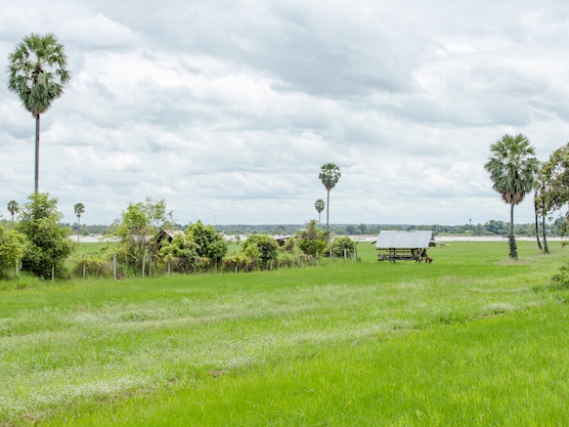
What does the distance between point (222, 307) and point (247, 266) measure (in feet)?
87.2

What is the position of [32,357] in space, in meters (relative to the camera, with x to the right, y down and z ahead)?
(-5.95, 3.40, 13.45)

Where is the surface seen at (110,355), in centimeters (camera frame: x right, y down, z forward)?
(-415, 338, 1354)

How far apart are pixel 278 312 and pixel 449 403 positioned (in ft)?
44.5

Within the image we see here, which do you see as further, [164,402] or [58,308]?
[58,308]

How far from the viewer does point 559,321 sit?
15711mm

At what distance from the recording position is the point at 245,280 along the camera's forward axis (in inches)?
1545

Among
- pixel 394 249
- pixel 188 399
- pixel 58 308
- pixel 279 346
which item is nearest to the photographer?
pixel 188 399

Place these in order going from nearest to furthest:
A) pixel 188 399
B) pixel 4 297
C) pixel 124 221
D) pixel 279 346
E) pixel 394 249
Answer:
pixel 188 399
pixel 279 346
pixel 4 297
pixel 124 221
pixel 394 249

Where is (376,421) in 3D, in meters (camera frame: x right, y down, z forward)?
(1.25, 2.82, 7.69)

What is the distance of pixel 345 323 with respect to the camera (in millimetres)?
17958

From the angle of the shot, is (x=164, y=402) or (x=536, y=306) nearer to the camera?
(x=164, y=402)

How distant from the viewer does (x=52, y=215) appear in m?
39.2

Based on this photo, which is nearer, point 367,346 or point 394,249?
point 367,346

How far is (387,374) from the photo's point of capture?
10.2 metres

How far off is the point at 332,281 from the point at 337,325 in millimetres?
20599

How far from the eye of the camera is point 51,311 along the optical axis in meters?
22.6

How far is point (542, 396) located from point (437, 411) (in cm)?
169

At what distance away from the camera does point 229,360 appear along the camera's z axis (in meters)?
12.4

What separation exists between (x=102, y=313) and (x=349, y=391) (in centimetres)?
1499

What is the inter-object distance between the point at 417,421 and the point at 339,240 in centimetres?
6289

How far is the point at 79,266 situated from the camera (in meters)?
39.3

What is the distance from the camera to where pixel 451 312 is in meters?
18.9
